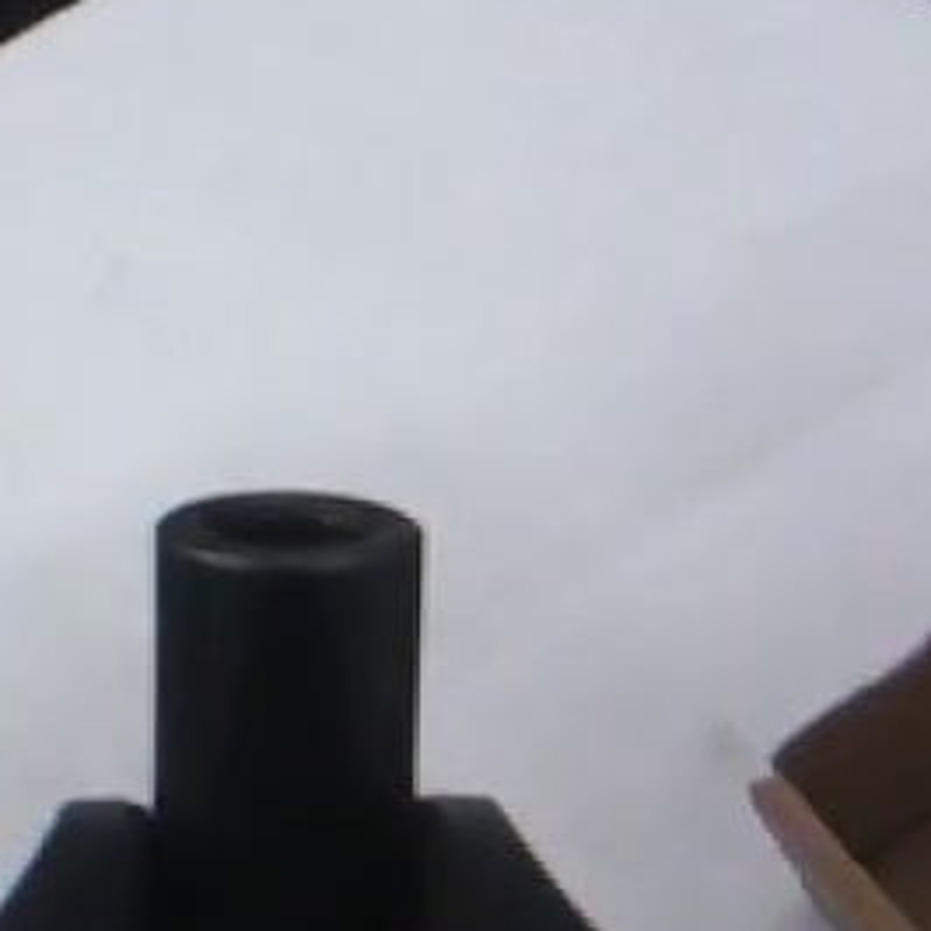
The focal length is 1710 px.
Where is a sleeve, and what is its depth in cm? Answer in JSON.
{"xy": [285, 698], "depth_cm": 10.4}
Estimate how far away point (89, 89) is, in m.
0.651
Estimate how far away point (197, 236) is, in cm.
55.4
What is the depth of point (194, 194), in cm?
57.2
